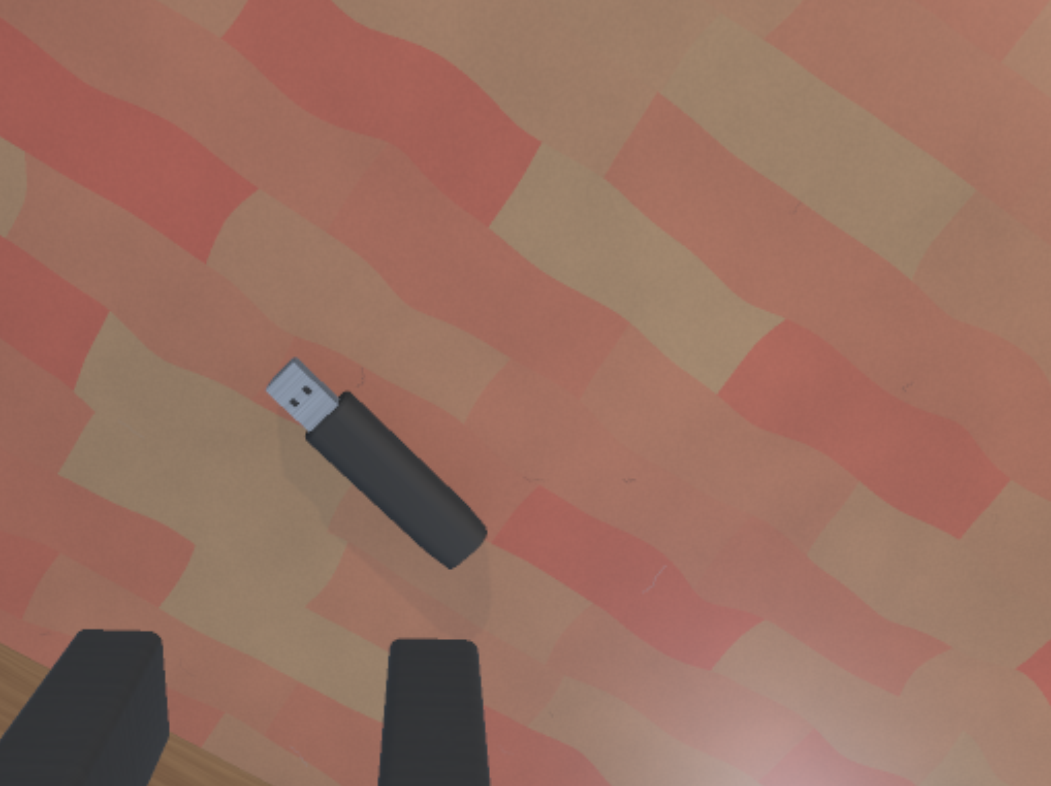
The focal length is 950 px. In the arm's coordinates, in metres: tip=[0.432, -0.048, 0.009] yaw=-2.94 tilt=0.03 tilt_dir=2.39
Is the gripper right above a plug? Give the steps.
Plug: pixel (380, 465)
Where the gripper would land: (342, 422)
Error right in the image ≈ 0.008 m
Error up in the image ≈ -0.009 m
Image right, in the arm's axes = (cos(yaw), sin(yaw)) = (cos(-2.94), sin(-2.94)) = (-0.980, -0.200)
Image up, in the arm's axes = (-sin(yaw), cos(yaw)) = (0.200, -0.980)
Move = error right × image right + error up × image up = 0.008 × (-0.980, -0.200) + (-0.009) × (0.200, -0.980) = (-0.010, 0.007) m
Target = tip + move = (0.432, -0.048) + (-0.010, 0.007) = (0.422, -0.041) m
Length of the move = √((-0.010)² + 0.007²) = 0.012 m
Lined up (within 0.02 m)? 0.012 < 0.02, so yes
